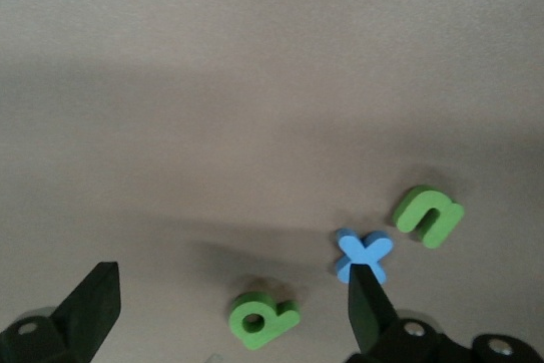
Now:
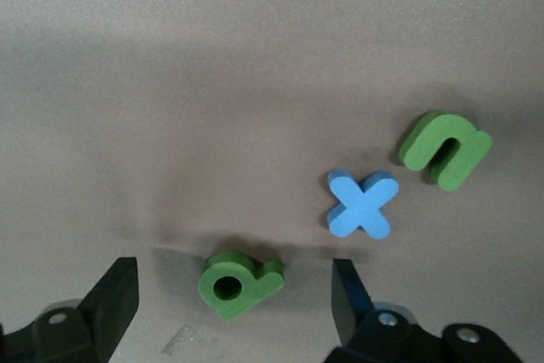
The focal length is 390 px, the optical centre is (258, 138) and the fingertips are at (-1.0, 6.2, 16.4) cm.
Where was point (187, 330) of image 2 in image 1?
[216, 358]
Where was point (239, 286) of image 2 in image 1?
[262, 321]
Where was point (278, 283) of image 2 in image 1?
[294, 319]
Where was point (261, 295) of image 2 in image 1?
[281, 329]
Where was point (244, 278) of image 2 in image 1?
[268, 315]
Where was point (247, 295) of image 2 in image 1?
[269, 329]
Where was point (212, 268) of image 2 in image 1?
[241, 306]
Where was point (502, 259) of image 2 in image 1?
[474, 302]
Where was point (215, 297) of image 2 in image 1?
[243, 330]
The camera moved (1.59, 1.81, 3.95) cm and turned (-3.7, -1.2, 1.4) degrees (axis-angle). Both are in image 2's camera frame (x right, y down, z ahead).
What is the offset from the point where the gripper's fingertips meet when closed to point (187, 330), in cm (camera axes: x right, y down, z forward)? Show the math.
Match in image 1: (216, 358)
Lens distortion: small
Without the rotation = (216, 358) rotated by (3.7, 1.2, -1.4) degrees = (230, 326)
Disparity in x = 230 - 187 = 43 px
Pixels from centre = 230 - 258 = -28 px
Depth = (focal length * move right - pixels from centre * move ahead) / disparity = (390 * 1.59 - (-28) * 3.95) / 43 = (620.1 - (-110.6)) / 43 = 730.7 / 43 = 17.0 cm
Right of the camera = (x - centre x) * depth / focal length = (187 - 258) * 17.0 / 390 = -3.1 cm
Down from the camera = (y - centre y) * depth / focal length = (330 - 138) * 17.0 / 390 = 8.4 cm
Offset = (right, down, depth) - fingertips = (-3.1, 8.4, 17.0) - (-1.0, 6.2, 16.4) = (-2.1, 2.2, 0.6) cm
Between the fingers? no
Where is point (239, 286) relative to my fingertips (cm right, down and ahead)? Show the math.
Match in image 1: (262, 321)
Lens distortion: small
Without the rotation = (262, 321) rotated by (3.7, 1.2, -1.4) degrees = (274, 291)
Disparity in x = 274 - 239 = 35 px
Pixels from centre = 274 - 258 = 16 px
Depth = (focal length * move right - pixels from centre * move ahead) / disparity = (390 * 1.59 - 16 * 3.95) / 35 = (620.1 - 63.2) / 35 = 556.9 / 35 = 15.9 cm
Right of the camera = (x - centre x) * depth / focal length = (239 - 258) * 15.9 / 390 = -0.8 cm
Down from the camera = (y - centre y) * depth / focal length = (286 - 138) * 15.9 / 390 = 6.0 cm
Offset = (right, down, depth) - fingertips = (-0.8, 6.0, 15.9) - (-1.0, 6.2, 16.4) = (0.2, -0.2, -0.5) cm
Between the fingers? yes
